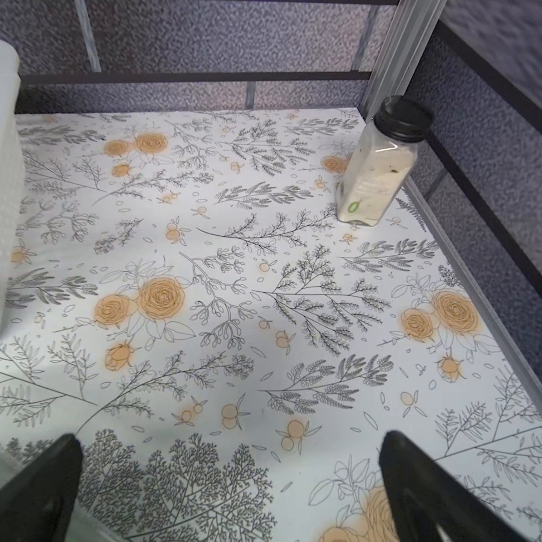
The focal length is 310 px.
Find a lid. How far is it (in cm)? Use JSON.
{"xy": [403, 118], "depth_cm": 24.5}
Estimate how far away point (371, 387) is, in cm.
23.1
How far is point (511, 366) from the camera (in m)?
0.246
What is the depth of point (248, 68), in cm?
43.4
